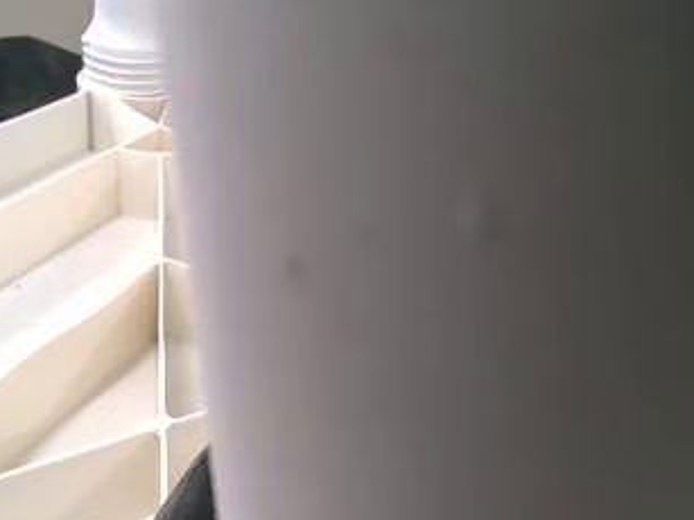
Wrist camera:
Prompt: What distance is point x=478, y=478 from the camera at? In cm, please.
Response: 5.5 centimeters

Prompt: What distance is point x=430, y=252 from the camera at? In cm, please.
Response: 5.2 centimeters

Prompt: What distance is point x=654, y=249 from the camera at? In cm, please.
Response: 4.8 centimeters

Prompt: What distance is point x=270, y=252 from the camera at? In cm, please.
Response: 5.8 centimeters

